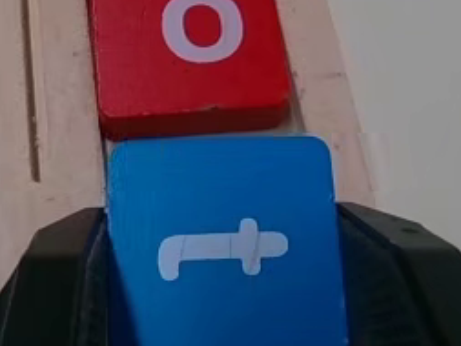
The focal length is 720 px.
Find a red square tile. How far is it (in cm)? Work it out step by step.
Pixel: (186, 35)
Edges: (93, 52), (282, 37)
Size in pixels = √((282 − 93)² + (52 − 37)²) = 190 px
Physical size ≈ 3.0 cm
Depth = focal length × physical size / size in pixels = 720 × 3.0 / 190 = 11.4 cm
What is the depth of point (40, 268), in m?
0.078
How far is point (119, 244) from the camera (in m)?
0.093
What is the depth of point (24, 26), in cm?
12.4
